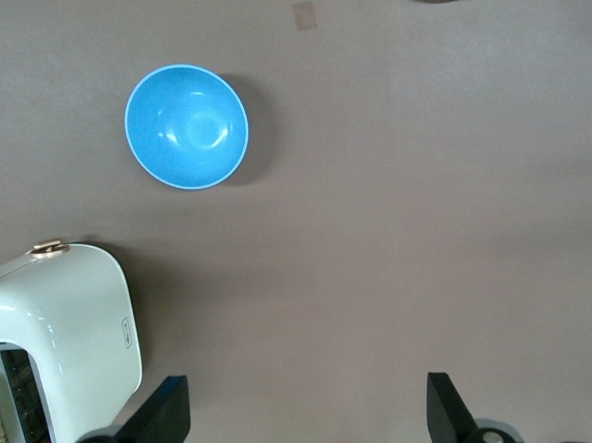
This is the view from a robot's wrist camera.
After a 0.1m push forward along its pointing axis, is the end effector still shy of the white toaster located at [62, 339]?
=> yes
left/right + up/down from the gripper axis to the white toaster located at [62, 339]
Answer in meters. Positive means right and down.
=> [-0.27, 0.07]
